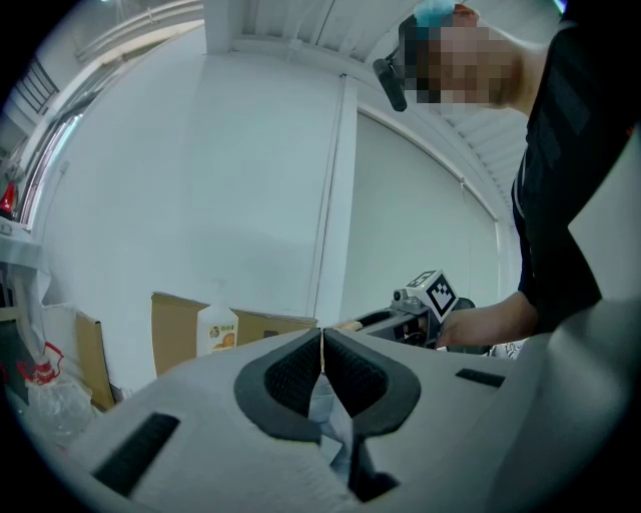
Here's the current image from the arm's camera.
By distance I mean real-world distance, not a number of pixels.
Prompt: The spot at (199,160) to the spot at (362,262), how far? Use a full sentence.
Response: Going straight from the spot at (199,160) to the spot at (362,262) covers 38.3 in.

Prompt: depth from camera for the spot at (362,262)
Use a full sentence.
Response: The range from the camera to the spot at (362,262) is 34.9 in.

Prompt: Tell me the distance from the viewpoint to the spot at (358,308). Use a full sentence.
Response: The camera sees the spot at (358,308) at a depth of 33.2 in.

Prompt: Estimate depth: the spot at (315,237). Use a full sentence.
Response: From where the picture was taken, the spot at (315,237) is about 23.4 in away.

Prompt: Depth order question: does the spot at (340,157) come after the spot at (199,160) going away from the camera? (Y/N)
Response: Y

